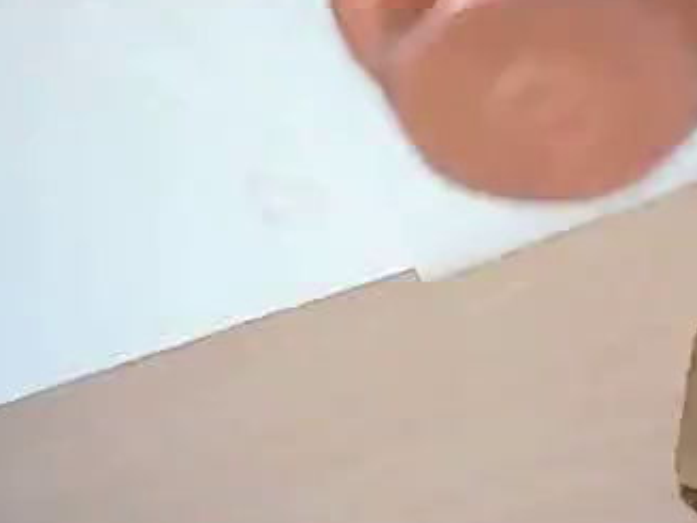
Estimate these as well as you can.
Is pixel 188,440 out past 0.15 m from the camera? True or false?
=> True.
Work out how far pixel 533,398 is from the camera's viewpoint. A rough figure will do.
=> 0.26 m.
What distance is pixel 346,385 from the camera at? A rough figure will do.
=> 0.25 m.
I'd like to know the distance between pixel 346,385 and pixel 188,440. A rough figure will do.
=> 0.04 m.
